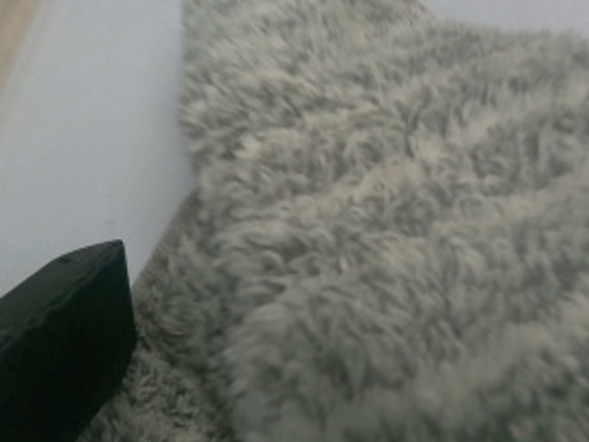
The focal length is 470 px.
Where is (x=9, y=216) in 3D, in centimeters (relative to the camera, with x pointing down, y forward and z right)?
(-0.1, 13.8, -8.1)

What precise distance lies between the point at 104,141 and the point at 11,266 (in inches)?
1.80

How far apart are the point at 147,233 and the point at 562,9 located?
16.8cm

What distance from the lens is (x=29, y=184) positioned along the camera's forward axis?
143 mm

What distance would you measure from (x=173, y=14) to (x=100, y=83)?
42 mm

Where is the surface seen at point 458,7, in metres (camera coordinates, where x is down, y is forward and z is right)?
(-0.081, 0.175, 0.062)

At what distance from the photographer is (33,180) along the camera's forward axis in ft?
0.472

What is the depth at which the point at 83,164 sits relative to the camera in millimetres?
145

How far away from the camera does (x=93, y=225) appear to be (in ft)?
0.438

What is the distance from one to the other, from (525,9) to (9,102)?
7.40 inches

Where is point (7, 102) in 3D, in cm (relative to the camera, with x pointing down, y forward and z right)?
(-4.1, 16.6, -9.8)

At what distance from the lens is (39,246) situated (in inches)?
5.21

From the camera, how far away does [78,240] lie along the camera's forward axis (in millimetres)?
131

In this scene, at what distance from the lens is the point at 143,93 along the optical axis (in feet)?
0.532

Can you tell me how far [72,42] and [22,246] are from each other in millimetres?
89

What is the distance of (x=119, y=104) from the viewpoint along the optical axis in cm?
16.0

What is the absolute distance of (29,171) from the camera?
146 mm

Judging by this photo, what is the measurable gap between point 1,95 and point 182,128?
0.250 feet
